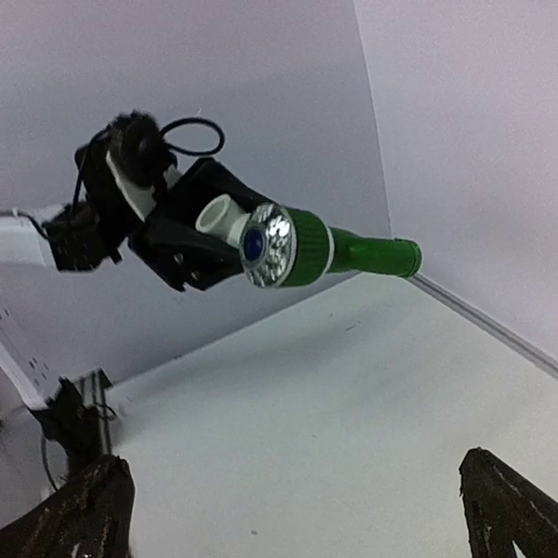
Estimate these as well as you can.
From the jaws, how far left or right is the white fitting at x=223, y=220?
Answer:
Left: 5.0 cm
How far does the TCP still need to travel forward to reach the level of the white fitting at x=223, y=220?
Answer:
20.1 cm
